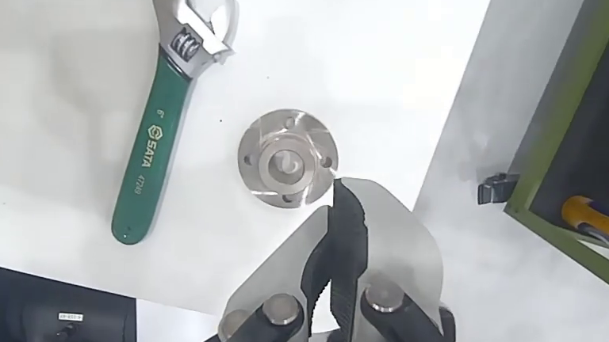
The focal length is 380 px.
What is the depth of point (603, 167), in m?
0.752
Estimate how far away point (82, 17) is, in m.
0.187
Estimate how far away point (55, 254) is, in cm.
23.0
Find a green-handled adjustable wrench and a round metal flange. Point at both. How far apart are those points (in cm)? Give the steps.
Green-handled adjustable wrench: at (191, 41), depth ≈ 18.6 cm
Round metal flange: at (286, 157), depth ≈ 21.7 cm
Gap in the image plane ≈ 6.9 cm
Depth gap = 21.7 − 18.6 = 3.1 cm
Straight-line distance = √(gap in the image plane² + depth gap²) = √(6.9² + 3.1²) = 7.6 cm
